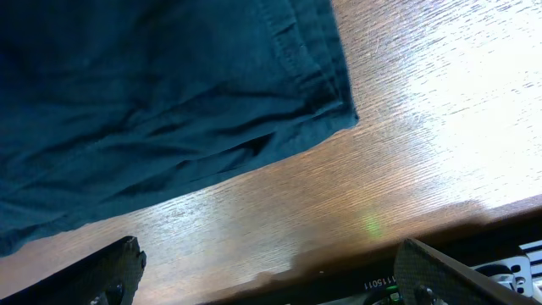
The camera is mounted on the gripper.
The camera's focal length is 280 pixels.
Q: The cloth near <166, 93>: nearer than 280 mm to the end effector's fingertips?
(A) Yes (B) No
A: A
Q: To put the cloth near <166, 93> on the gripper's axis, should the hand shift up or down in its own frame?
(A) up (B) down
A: A
